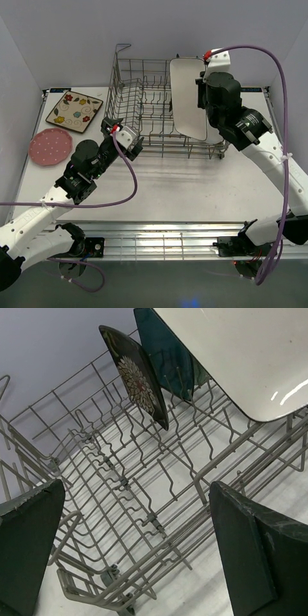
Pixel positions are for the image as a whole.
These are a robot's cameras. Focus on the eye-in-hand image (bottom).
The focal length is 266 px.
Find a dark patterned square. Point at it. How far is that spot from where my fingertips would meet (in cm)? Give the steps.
Where the fingertips would meet: at (135, 486), depth ~ 14.9 cm
Dark patterned square: at (137, 375), depth ~ 51.1 cm
Forward = object depth - fingertip depth = 51.1 - 14.9 = 36.2 cm
Right of the fingertips ~ -0.9 cm
Down from the fingertips ~ -17.2 cm
Distance = sqrt(forward**2 + right**2 + down**2) = sqrt(36.2**2 + (-0.9)**2 + (-17.2)**2) = 40.1 cm
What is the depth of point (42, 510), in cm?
12.0
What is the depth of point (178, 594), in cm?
38.6
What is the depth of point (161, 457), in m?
0.530
